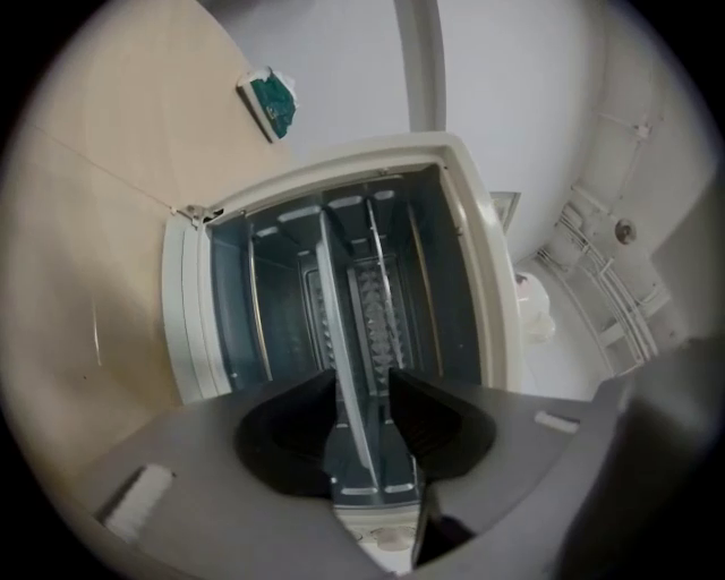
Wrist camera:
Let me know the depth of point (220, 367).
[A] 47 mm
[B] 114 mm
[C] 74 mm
B
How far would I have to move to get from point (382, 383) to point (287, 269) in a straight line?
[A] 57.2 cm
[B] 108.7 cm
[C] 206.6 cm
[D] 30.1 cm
D
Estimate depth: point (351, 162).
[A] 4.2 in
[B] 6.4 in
A
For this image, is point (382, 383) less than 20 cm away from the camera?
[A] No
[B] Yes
A
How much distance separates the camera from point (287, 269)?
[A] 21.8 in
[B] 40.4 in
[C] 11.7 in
C
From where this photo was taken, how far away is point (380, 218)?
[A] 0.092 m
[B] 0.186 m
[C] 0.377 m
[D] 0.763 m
B
